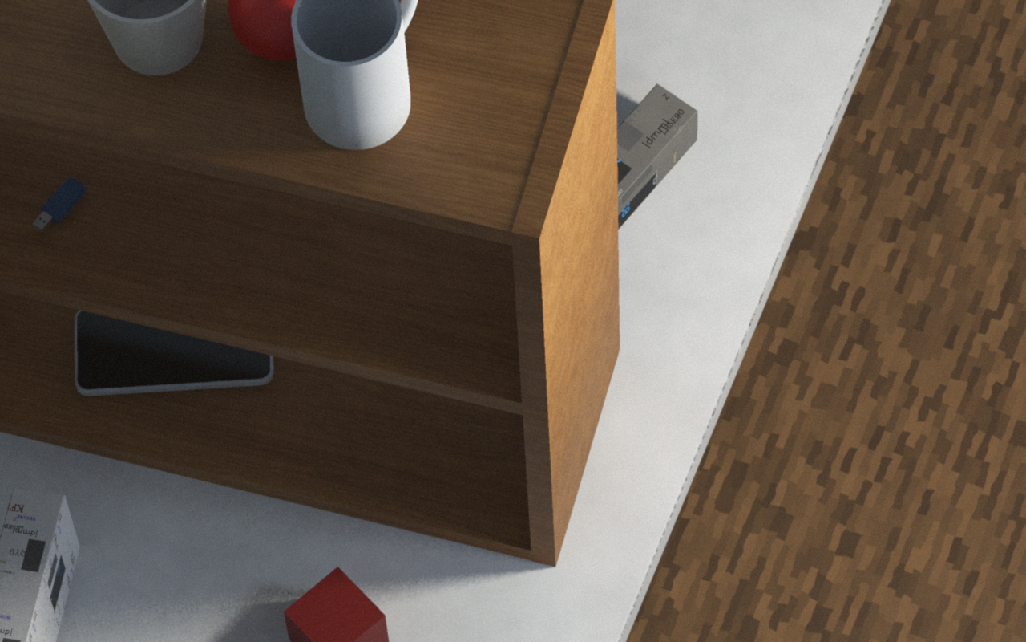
The plug at (59,204) has a depth from the camera of 9.3ft.
The phone at (157,359) has a depth from the camera of 10.0ft.
The spot at pixel (784,636) has a depth from the camera of 12.6ft.
The spot at pixel (971,366) has a depth from the camera of 13.0ft.
